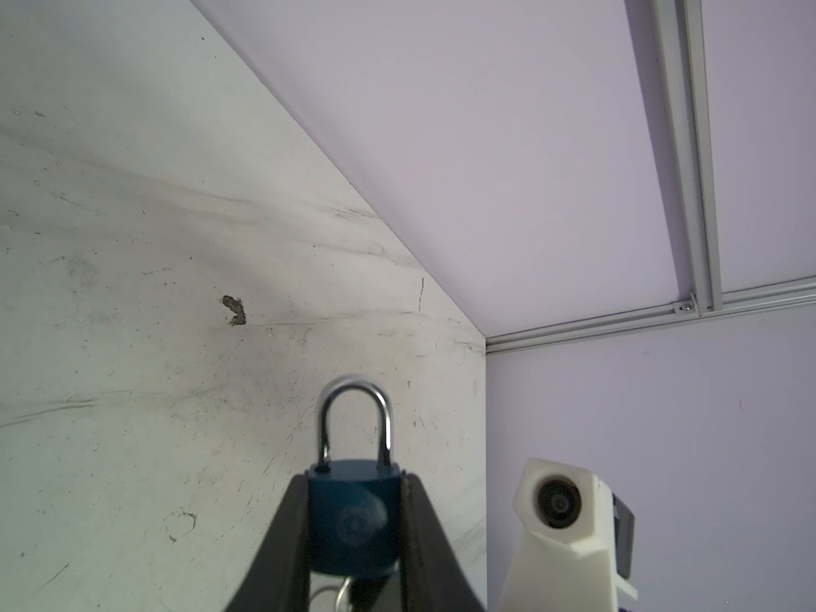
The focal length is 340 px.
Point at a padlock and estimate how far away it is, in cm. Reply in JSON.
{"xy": [354, 487], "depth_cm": 8.0}
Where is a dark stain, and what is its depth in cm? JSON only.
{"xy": [231, 302], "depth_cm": 33.8}
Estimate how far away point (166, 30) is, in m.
0.35
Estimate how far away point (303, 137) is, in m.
0.47
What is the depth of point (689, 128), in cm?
38.2
